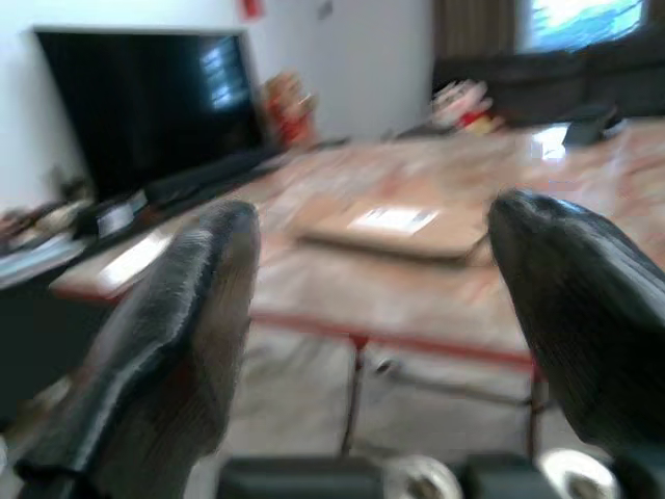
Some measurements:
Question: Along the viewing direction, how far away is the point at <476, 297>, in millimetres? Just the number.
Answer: 358

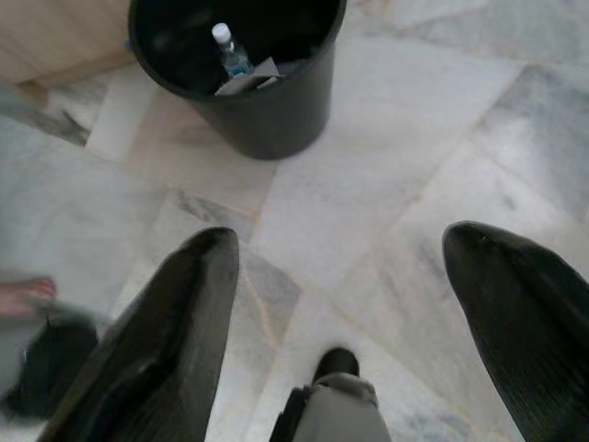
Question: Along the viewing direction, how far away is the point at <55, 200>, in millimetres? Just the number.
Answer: 832

